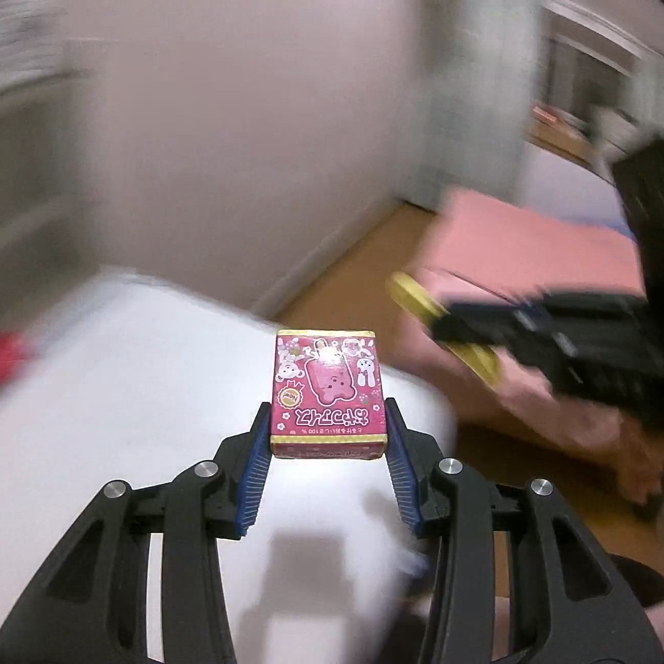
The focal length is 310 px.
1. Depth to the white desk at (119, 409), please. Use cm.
23.2 cm.
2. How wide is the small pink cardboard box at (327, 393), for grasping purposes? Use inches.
The small pink cardboard box at (327, 393): about 1.7 in.
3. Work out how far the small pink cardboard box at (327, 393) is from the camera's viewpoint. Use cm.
Approximately 12.0 cm.
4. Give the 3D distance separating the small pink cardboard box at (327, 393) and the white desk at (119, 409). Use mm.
About 220 mm.
